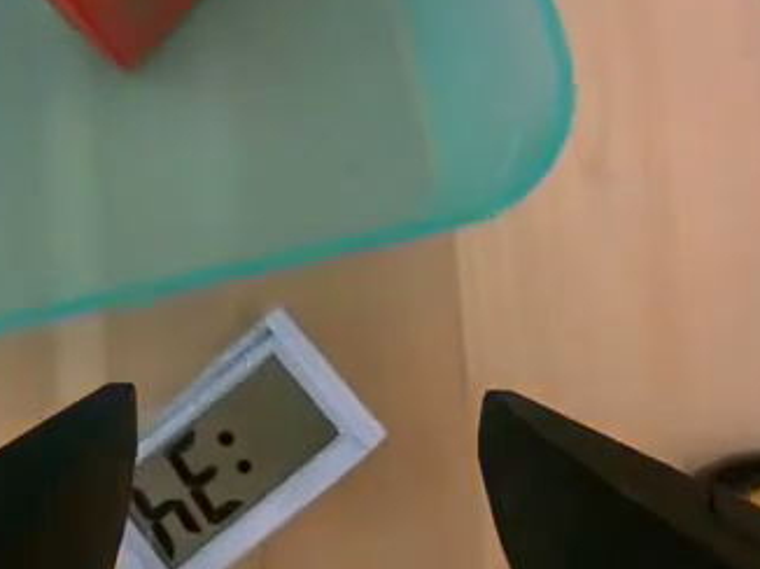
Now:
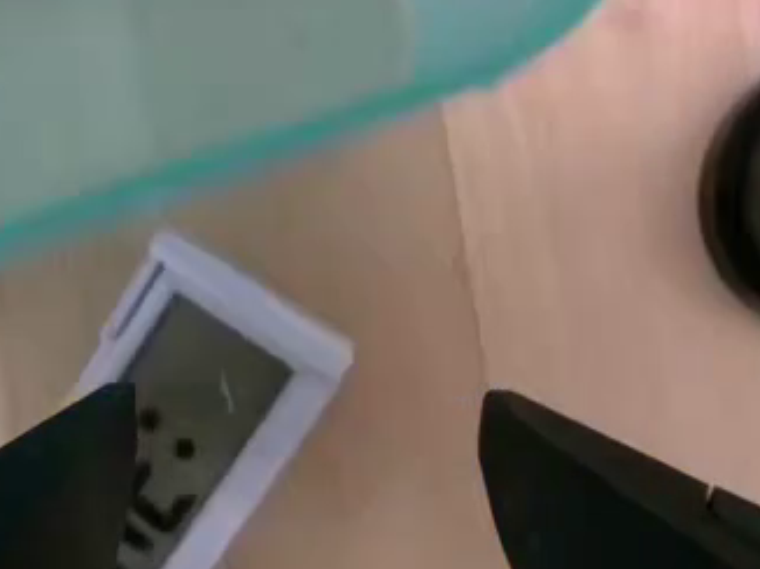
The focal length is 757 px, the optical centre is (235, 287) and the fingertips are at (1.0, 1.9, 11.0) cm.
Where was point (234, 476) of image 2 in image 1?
[283, 493]
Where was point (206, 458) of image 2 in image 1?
[259, 475]
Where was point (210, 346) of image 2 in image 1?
[284, 394]
